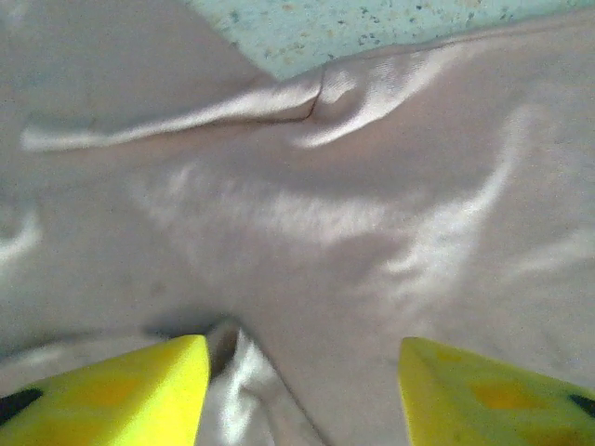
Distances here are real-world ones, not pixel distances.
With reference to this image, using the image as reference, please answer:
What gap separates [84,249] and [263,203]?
80mm

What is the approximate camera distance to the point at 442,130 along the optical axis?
159 millimetres

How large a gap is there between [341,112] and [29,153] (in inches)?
5.27

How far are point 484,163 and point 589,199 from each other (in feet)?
0.17

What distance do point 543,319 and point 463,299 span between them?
0.04m

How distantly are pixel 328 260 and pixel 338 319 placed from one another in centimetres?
2.7

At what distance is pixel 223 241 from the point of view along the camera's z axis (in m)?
0.16

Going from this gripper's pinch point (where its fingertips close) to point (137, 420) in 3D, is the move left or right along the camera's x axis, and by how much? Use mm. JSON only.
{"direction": "left", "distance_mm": 27}

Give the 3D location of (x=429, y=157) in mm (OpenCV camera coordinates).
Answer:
(58, -29, 160)

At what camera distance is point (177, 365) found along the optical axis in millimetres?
74

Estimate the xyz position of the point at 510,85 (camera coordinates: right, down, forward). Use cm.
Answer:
(9.5, -6.1, 15.9)

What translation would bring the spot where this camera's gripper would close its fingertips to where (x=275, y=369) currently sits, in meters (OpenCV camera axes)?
(-0.011, 0.033, 0.071)

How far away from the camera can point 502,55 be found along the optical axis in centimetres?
15.8

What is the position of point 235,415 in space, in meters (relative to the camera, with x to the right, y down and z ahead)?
(-0.028, 0.089, 0.165)

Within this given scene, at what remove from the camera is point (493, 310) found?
16.7 cm

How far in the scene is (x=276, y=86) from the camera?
0.505 ft

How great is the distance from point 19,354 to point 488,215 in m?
0.22

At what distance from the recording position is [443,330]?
0.17 meters

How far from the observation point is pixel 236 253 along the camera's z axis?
15.9 cm

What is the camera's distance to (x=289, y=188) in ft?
0.52

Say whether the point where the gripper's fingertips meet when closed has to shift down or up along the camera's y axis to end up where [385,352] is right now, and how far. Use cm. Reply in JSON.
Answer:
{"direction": "down", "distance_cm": 2.6}

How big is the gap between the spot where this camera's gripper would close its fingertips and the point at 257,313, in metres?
0.07
